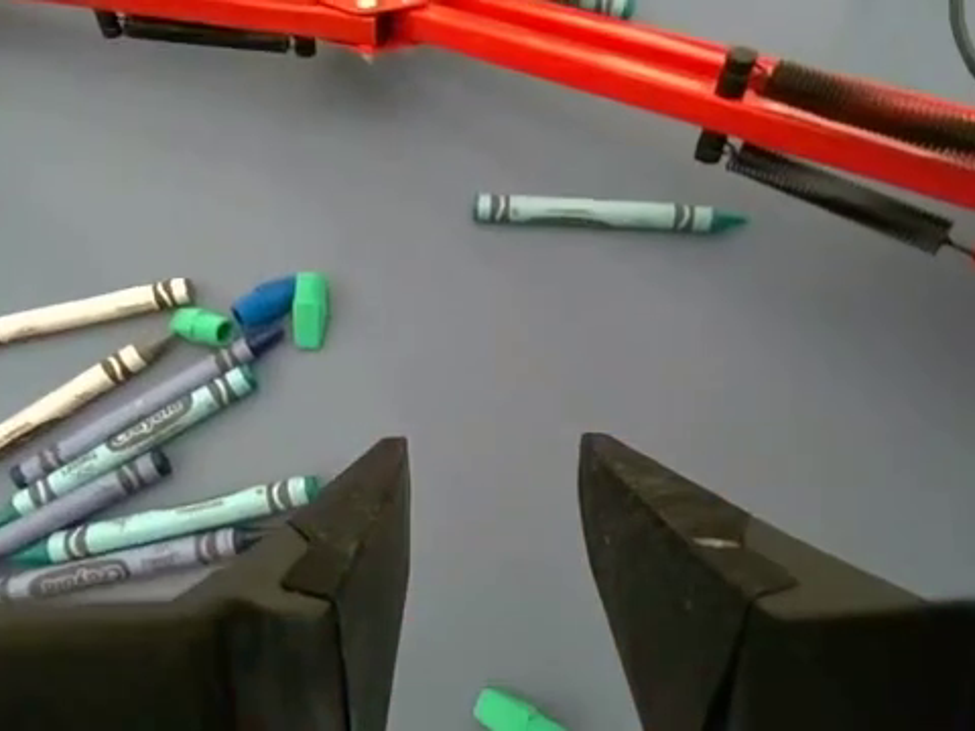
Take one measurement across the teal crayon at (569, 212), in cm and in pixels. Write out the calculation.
Real size ≈ 9.1 cm
Edge pixels: (472, 208), (746, 221)
Size in the image = √((746 − 472)² + (221 − 208)²) = 274 px
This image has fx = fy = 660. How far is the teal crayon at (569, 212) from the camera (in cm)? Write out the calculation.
Depth = focal length × real size ÷ size in the image = 660 × 9.1 ÷ 274 = 21.9 cm
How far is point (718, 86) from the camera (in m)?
0.175
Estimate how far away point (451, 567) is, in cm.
18.8
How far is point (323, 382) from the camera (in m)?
0.210
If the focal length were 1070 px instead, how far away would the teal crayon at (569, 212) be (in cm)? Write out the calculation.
Depth = focal length × real size ÷ size in the image = 1070 × 9.1 ÷ 274 = 35.5 cm
